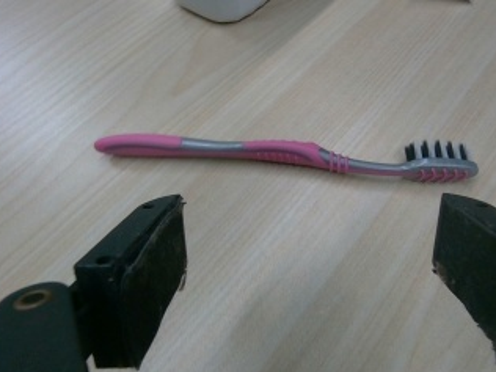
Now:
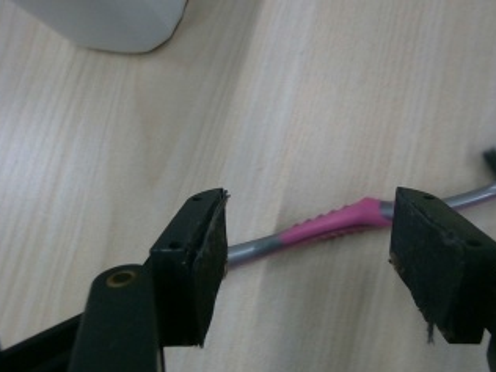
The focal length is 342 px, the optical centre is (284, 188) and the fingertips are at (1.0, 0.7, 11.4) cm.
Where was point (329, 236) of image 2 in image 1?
[276, 158]
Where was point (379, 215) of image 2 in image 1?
[316, 154]
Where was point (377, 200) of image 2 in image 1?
[319, 146]
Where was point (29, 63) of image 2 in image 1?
[138, 2]
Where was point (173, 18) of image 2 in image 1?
[246, 9]
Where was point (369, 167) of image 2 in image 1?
[327, 134]
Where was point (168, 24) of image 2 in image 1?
[241, 11]
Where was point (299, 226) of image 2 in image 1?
[257, 142]
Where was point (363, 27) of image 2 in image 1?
[364, 59]
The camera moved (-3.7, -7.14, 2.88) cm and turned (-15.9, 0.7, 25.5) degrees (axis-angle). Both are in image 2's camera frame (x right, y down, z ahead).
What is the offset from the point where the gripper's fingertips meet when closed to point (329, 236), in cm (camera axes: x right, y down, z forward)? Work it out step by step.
In image 1: (276, 158)
Lens distortion: small
Without the rotation = (276, 158) rotated by (15.9, -0.7, -25.5) degrees = (237, 69)
Shift in y = 69 - 236 = -167 px
Pixels from centre = 69 - 188 = -119 px
Depth = (focal length · move down - pixels from centre · move ahead) / shift = (342 · (-7.14) - (-119) · 2.88) / (-167) = (-2441.88 - (-342.72)) / (-167) = -2099.16 / (-167) = 12.6 cm
Right of the camera = (x - centre x) · depth / focal length = (329 - 284) · 12.6 / 342 = 1.7 cm
Down from the camera = (y - centre y) · depth / focal length = (236 - 188) · 12.6 / 342 = 1.8 cm
From the fingertips = (right, down, depth) - fingertips = (1.7, 1.8, 12.6) - (1.0, 0.7, 11.4) = (0.7, 1.1, 1.2) cm
Between the fingers? maybe
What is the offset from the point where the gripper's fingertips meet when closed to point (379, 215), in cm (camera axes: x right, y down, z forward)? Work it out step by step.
In image 1: (316, 154)
Lens distortion: small
Without the rotation = (316, 154) rotated by (15.9, -0.7, -25.5) degrees = (273, 45)
Shift in y = 45 - 215 = -170 px
Pixels from centre = 45 - 188 = -143 px
Depth = (focal length · move down - pixels from centre · move ahead) / shift = (342 · (-7.14) - (-143) · 2.88) / (-170) = (-2441.88 - (-411.84)) / (-170) = -2030.04 / (-170) = 11.9 cm
Right of the camera = (x - centre x) · depth / focal length = (379 - 284) · 11.9 / 342 = 3.3 cm
Down from the camera = (y - centre y) · depth / focal length = (215 - 188) · 11.9 / 342 = 0.9 cm
From the fingertips = (right, down, depth) - fingertips = (3.3, 0.9, 11.9) - (1.0, 0.7, 11.4) = (2.3, 0.2, 0.5) cm
Between the fingers? maybe
